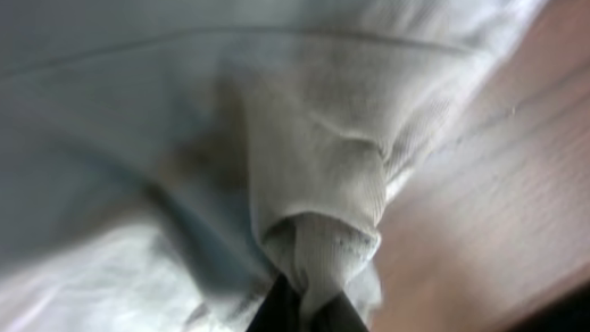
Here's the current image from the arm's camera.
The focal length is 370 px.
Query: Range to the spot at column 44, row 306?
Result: Approx. 4.9 in
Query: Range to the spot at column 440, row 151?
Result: Approx. 4.3 in
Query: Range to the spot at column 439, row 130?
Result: Approx. 4.2 in
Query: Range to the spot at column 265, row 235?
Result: Approx. 4.5 in
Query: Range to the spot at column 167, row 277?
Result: Approx. 5.0 in
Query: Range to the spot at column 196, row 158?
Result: Approx. 4.0 in
